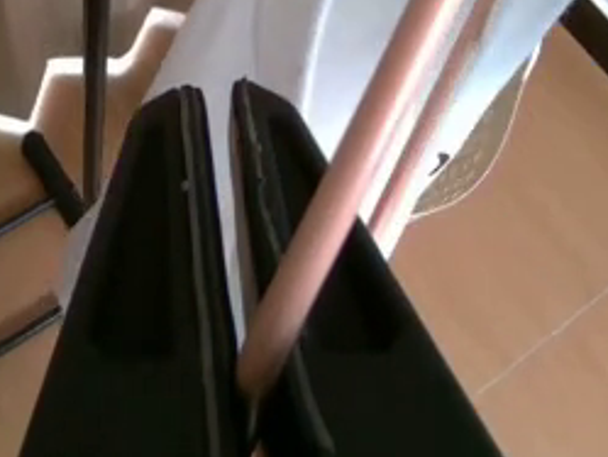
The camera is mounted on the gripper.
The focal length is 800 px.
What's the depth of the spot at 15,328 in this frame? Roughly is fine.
1.2 m
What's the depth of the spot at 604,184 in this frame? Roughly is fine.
1.5 m
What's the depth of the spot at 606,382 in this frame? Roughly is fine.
1.4 m
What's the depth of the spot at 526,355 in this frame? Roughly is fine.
1.4 m
